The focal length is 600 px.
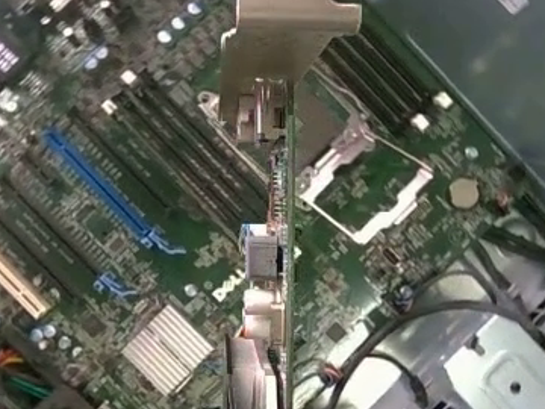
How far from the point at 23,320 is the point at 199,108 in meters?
0.177

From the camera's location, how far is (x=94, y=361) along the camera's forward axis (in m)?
0.372

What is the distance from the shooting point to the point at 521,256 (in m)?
0.424

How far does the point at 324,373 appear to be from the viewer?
38.0cm

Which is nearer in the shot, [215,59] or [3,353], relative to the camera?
[3,353]

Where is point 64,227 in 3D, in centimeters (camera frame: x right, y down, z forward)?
(-13.4, 1.5, 37.5)

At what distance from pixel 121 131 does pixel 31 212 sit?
78mm

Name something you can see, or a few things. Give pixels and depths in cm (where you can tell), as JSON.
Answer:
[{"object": "gpu", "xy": [277, 182]}, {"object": "motherboard", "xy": [199, 227], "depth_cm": 38.4}]

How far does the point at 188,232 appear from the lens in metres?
0.383

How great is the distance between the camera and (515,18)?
1.004 feet

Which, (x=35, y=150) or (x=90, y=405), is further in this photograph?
(x=35, y=150)

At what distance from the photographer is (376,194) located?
0.398 m

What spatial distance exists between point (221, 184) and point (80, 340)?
13.6cm

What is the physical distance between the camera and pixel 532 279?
16.73 inches

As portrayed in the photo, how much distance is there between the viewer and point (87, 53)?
383 millimetres

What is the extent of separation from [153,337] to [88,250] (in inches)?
2.74

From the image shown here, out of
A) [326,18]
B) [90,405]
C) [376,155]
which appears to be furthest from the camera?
[376,155]

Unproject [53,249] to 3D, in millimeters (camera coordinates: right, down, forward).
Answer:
(-141, 29, 373)
